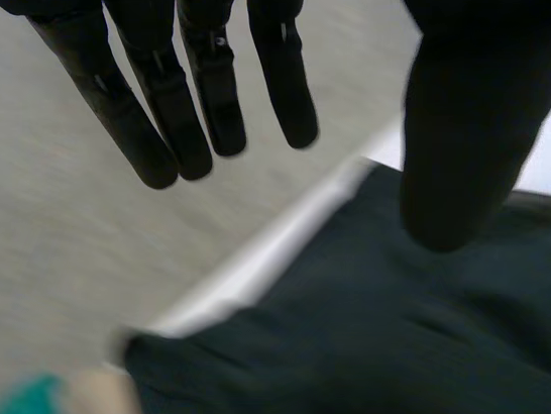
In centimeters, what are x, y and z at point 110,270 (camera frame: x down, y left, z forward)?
(10.0, 26.0, 61.9)

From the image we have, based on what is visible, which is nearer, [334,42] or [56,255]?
[56,255]

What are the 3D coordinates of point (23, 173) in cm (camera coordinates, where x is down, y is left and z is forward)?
(-4.8, 36.0, 55.9)

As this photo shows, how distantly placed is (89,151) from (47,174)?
6.6 centimetres

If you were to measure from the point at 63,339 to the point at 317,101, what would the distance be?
622mm

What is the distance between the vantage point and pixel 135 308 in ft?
2.102

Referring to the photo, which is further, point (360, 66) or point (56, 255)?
point (360, 66)

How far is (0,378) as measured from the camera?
548 mm

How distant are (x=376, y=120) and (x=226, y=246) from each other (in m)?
0.452

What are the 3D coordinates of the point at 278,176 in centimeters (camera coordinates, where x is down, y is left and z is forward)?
(-5.9, -0.5, 77.2)

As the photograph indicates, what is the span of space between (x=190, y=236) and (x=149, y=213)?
0.263 feet

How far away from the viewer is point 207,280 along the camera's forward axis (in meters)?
0.704

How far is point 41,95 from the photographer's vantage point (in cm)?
56.8

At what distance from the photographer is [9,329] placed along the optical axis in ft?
1.813

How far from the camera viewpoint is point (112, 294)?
24.46 inches

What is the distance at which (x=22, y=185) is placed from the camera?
1.833ft

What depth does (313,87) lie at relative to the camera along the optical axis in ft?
2.633

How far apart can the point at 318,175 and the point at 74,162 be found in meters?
0.455

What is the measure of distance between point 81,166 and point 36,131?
0.245ft

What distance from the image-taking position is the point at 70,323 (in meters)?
0.591

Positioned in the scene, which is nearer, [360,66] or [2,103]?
[2,103]
